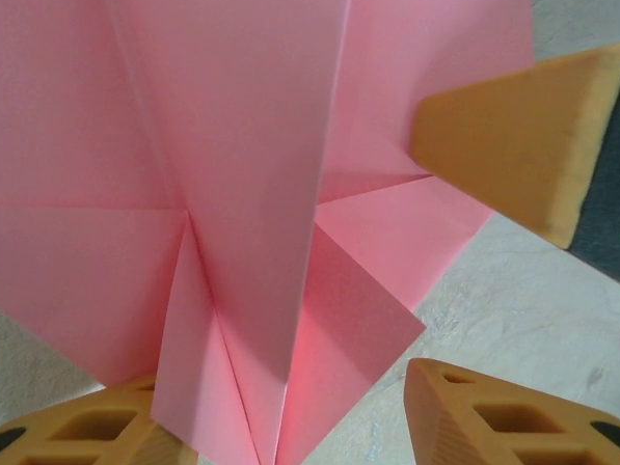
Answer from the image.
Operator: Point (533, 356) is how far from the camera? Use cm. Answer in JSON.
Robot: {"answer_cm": 22.5}
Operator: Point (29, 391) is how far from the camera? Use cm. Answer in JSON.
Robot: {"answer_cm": 8.9}
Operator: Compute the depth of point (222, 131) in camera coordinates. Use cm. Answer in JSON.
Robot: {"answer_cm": 6.2}
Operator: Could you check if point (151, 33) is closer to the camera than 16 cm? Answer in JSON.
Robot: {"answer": true}
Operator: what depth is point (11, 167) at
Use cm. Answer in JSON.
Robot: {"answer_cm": 7.2}
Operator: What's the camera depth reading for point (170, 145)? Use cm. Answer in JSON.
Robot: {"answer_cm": 7.4}
